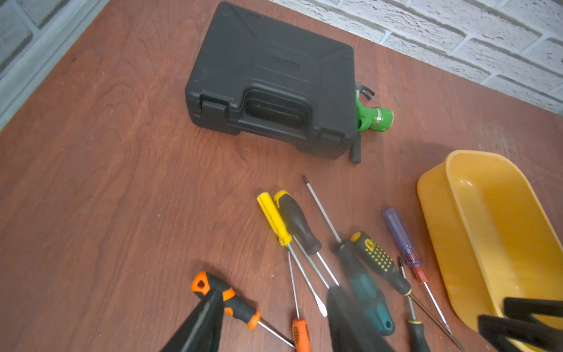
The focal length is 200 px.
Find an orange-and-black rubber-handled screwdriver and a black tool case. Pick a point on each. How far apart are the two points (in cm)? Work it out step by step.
Orange-and-black rubber-handled screwdriver: at (243, 312), depth ~ 21.2 cm
Black tool case: at (270, 82), depth ~ 27.0 cm
Difference across the image ~ 25.9 cm
Depth difference = 27.0 - 21.2 = 5.8 cm
Straight-line distance = sqrt(difference across the image**2 + depth difference**2) = sqrt(25.9**2 + 5.8**2) = 26.5 cm
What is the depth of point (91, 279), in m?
0.206
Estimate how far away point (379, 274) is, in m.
0.265
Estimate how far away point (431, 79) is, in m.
0.474
